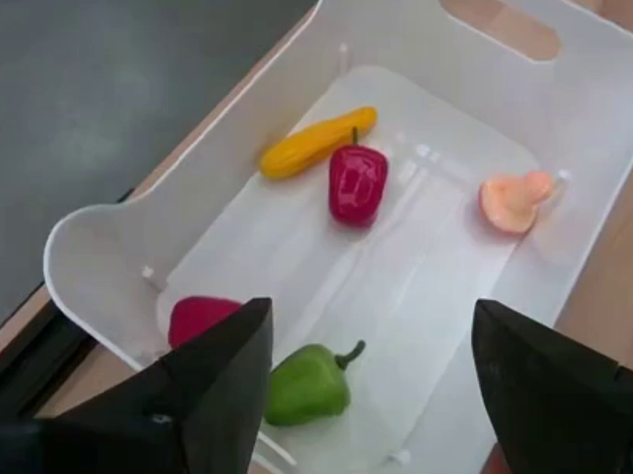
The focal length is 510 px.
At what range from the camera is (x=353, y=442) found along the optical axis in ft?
0.677

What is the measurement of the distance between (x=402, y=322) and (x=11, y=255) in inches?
43.07

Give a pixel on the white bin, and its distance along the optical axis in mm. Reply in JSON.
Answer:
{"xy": [608, 117], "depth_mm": 197}

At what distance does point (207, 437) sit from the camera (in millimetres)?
67

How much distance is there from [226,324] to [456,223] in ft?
0.565

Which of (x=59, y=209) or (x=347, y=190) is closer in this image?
(x=347, y=190)

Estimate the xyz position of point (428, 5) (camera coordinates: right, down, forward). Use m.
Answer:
(0.050, -0.104, 0.222)

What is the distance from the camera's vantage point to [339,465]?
0.204 meters

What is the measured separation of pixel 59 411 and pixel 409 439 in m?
0.145

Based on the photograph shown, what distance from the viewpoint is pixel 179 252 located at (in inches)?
8.87

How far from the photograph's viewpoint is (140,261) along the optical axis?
0.201 m

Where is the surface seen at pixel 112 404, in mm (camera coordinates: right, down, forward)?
(-25, 20, 62)

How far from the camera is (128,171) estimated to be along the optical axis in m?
1.141

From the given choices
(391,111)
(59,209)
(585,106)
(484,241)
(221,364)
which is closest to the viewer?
(221,364)

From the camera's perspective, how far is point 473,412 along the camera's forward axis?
0.692 feet

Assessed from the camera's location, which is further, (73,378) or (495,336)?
(73,378)

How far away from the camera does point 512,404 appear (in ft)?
0.281
